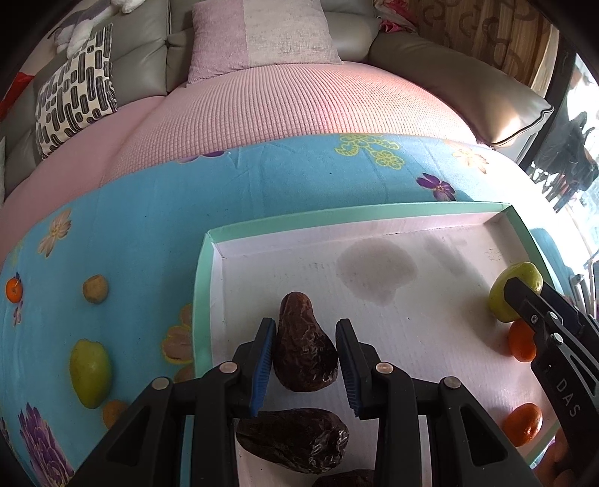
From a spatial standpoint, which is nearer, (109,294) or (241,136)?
(109,294)

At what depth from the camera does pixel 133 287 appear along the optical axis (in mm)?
149

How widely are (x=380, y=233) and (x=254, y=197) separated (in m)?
0.109

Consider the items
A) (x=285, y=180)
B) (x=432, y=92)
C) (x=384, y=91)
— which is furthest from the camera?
(x=432, y=92)

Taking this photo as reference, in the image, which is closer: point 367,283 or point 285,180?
point 367,283

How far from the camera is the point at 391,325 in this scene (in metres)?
0.137

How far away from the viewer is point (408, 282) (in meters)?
0.152

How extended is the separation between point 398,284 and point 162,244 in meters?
0.188

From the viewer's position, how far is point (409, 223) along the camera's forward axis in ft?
0.543

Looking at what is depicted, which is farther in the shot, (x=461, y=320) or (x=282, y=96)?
(x=282, y=96)

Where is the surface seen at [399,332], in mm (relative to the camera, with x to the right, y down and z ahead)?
(62, 44, 135)

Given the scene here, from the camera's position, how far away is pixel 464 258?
0.163 meters

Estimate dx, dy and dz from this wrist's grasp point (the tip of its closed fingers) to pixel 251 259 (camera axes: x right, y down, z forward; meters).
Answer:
(-0.036, -0.038, 0.028)

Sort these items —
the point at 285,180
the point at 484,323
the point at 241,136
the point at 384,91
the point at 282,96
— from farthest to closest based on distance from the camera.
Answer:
the point at 384,91
the point at 282,96
the point at 241,136
the point at 285,180
the point at 484,323

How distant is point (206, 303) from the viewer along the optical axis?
0.404ft

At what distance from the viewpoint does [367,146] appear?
23.2 cm

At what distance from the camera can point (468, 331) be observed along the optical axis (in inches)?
5.23

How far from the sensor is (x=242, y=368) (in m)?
0.074

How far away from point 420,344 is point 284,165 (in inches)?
7.61

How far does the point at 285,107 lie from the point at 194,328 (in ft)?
1.037

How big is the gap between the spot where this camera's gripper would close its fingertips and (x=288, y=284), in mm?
31

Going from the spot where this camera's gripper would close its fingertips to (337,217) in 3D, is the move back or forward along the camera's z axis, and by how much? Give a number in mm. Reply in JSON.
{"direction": "forward", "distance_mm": 19}

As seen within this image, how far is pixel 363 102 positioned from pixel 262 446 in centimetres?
42.9

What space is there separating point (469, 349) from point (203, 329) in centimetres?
17.6

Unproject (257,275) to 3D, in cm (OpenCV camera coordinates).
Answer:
(-3.1, 0.7, 15.3)

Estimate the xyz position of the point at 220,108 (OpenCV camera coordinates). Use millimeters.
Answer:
(-131, -247, 285)

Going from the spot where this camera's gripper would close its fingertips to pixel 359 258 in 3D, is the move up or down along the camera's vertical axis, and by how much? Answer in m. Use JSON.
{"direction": "up", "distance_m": 0.039}
